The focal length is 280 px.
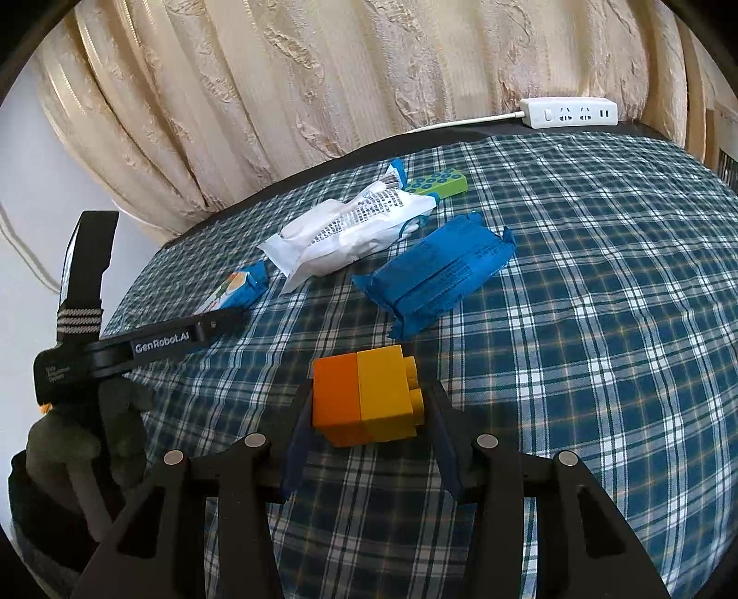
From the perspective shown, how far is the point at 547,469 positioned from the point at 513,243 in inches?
4.96

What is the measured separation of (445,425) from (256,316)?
0.18m

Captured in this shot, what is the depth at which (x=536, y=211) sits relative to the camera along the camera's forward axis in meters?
0.18

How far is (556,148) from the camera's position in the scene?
23.6 centimetres

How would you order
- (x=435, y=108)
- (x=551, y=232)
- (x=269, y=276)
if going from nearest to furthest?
1. (x=551, y=232)
2. (x=269, y=276)
3. (x=435, y=108)

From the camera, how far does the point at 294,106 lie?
1.169ft

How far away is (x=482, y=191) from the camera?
225mm

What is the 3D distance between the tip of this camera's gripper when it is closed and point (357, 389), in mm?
23

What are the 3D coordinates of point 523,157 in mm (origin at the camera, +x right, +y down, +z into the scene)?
(169, -171, 245)

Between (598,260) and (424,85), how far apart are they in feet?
1.16

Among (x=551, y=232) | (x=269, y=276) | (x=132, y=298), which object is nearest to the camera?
(x=551, y=232)

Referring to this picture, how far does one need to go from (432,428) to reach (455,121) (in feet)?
1.43

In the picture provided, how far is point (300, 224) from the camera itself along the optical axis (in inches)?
9.32

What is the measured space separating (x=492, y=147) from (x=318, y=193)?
234 millimetres

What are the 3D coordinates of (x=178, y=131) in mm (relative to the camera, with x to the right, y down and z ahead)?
(-359, -340, 360)

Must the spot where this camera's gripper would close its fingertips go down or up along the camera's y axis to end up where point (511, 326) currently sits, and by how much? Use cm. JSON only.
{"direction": "up", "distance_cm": 2.9}

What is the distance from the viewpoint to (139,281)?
514 mm

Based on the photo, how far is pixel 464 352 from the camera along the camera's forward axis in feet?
0.45

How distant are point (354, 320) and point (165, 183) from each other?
0.57 metres

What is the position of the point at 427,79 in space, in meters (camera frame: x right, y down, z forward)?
(0.084, -0.339, 0.303)

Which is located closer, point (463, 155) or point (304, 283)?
point (304, 283)

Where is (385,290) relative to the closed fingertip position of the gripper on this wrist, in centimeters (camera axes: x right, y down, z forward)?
(0.7, -4.9, 2.7)

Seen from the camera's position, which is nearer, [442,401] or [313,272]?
[442,401]

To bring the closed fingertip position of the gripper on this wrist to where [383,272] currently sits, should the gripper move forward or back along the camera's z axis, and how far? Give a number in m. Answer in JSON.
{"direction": "forward", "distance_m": 0.037}

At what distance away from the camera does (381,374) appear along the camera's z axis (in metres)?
0.11

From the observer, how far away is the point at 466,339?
0.460 feet

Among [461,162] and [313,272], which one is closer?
[313,272]
